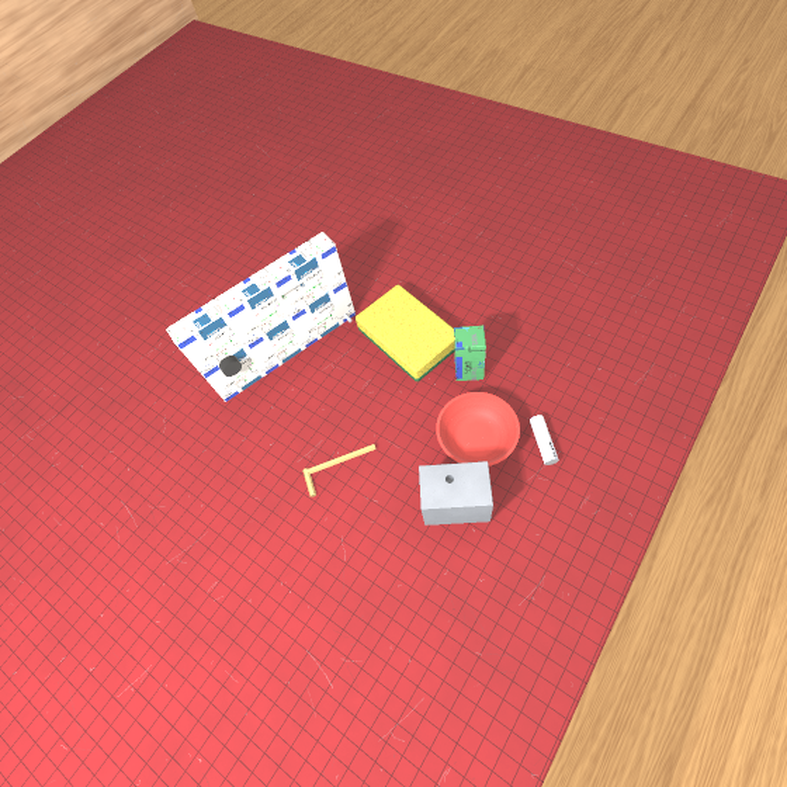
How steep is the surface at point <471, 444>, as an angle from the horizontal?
1°

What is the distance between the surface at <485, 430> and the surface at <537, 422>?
5.3 cm

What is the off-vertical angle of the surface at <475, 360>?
0°

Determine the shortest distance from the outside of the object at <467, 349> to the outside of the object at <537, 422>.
7.0 cm

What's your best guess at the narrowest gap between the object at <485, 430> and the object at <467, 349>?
2.9 cm

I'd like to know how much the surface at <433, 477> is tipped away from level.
0°

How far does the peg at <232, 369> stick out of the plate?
1.0 cm

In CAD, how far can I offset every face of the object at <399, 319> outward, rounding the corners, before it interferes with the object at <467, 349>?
1.0 cm

